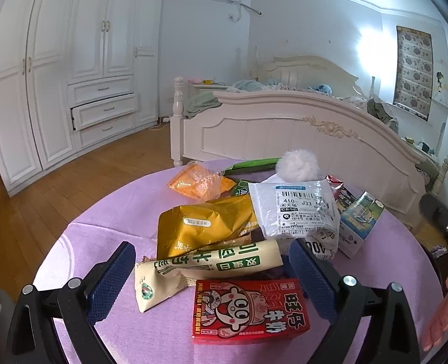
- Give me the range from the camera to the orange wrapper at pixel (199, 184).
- 26.2 cm
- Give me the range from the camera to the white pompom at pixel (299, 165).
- 26.8 cm
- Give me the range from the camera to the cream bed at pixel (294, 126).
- 97.3 cm
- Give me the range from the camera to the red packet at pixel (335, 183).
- 25.2 cm
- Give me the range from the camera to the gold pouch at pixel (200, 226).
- 15.5 cm
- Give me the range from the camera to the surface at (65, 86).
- 113.8 cm
